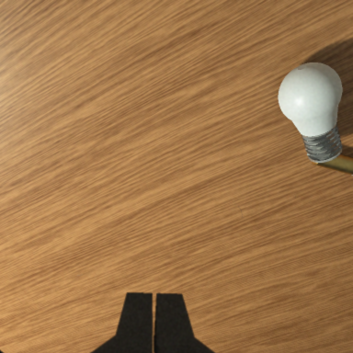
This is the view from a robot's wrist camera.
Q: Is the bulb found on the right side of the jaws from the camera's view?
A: Yes.
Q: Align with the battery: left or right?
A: Right.
